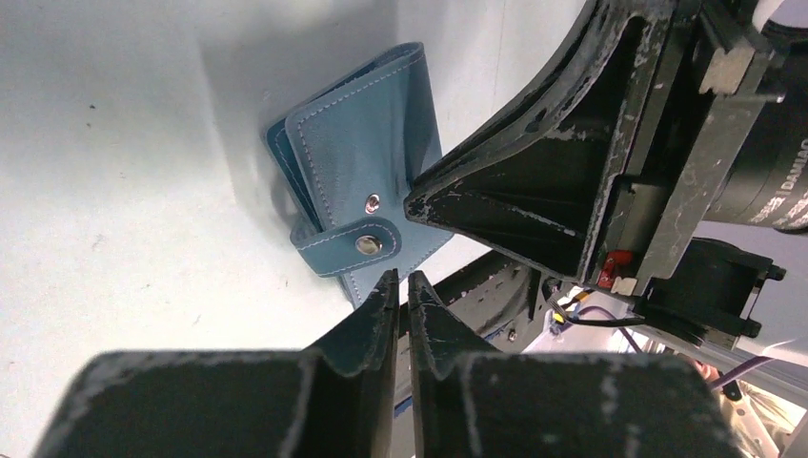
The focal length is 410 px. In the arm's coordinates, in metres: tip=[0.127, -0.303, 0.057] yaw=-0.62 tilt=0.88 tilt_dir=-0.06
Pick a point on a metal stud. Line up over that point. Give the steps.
Metal stud: pixel (373, 202)
Spot straight below the gripper: (364, 261)
Offset right in the picture ≈ 0.015 m
Offset up in the picture ≈ 0.019 m
Picture right, in the arm's axes = (cos(yaw), sin(yaw)) = (cos(-0.62), sin(-0.62)) = (0.814, -0.581)
Picture up, in the arm's axes = (-sin(yaw), cos(yaw)) = (0.581, 0.814)
Move = offset right × picture right + offset up × picture up = 0.015 × (0.814, -0.581) + 0.019 × (0.581, 0.814) = (0.023, 0.007) m
Target = tip + move = (0.127, -0.303) + (0.023, 0.007) = (0.150, -0.296) m
Length of the move = √(0.023² + 0.007²) = 0.024 m
Already lined up (within 0.02 m)? 0.024 ≥ 0.02, so no
